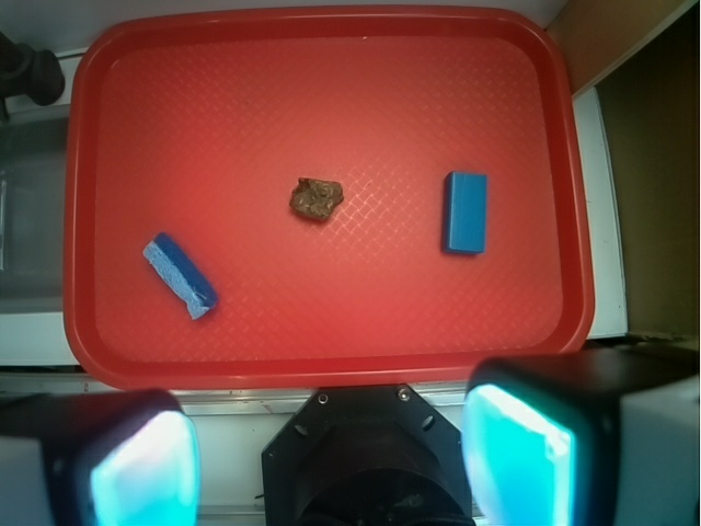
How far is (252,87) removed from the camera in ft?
0.972

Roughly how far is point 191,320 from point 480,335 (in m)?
0.227

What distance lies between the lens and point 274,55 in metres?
0.299

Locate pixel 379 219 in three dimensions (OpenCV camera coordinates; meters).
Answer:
(0.037, -0.039, 0.289)

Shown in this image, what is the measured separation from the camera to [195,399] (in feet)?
0.906

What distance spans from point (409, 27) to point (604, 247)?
0.821 ft

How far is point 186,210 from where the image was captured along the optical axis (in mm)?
287

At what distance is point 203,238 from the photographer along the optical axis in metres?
0.285

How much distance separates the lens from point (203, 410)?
10.85 inches

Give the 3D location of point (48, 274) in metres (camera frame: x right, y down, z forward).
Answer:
(-0.235, 0.005, 0.284)

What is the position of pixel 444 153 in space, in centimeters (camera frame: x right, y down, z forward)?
(9.2, -9.4, 29.5)

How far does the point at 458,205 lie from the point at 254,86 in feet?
0.636

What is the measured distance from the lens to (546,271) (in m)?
0.289

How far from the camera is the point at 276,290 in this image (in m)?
0.283

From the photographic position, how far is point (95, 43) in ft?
0.935

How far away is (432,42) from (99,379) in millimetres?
389

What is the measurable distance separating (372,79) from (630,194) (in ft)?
0.776

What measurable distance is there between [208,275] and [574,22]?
36.0 centimetres
